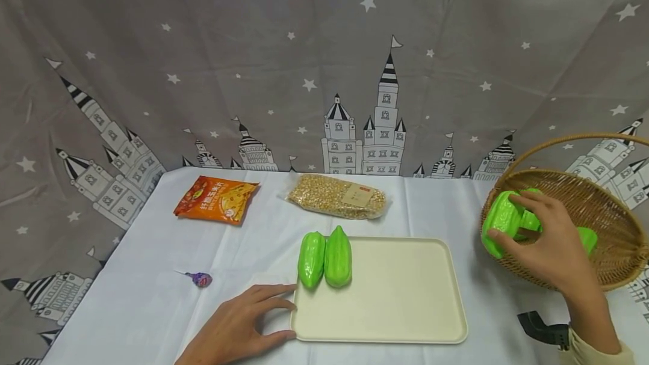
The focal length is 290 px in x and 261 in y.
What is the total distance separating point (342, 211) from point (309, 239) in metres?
0.113

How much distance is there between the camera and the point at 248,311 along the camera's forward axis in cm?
43.3

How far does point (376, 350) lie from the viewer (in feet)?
1.491

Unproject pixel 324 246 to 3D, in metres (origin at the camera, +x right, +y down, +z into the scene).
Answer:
(0.001, 0.138, 0.552)

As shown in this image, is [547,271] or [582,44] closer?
[547,271]

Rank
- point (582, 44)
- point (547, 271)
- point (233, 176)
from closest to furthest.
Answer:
point (547, 271)
point (582, 44)
point (233, 176)

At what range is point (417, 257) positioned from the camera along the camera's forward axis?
564 mm

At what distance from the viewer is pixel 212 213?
0.634 metres

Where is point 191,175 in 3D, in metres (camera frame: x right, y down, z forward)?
(-0.323, -0.019, 0.744)

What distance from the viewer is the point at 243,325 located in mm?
421

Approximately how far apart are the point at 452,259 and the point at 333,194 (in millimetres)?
289

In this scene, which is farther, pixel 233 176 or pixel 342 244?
pixel 233 176

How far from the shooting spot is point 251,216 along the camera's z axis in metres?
0.647

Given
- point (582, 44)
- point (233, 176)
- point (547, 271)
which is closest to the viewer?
point (547, 271)

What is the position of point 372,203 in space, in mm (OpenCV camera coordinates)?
(106, 50, 628)

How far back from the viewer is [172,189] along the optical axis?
2.322 ft

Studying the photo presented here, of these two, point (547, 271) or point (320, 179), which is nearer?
point (547, 271)

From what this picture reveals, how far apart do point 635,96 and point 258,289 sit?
29.14 inches

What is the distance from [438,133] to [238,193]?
1.533 feet

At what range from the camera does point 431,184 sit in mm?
700

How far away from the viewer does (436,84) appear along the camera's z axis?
0.546 metres

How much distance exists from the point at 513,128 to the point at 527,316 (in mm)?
406

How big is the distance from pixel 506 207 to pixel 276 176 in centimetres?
49.8
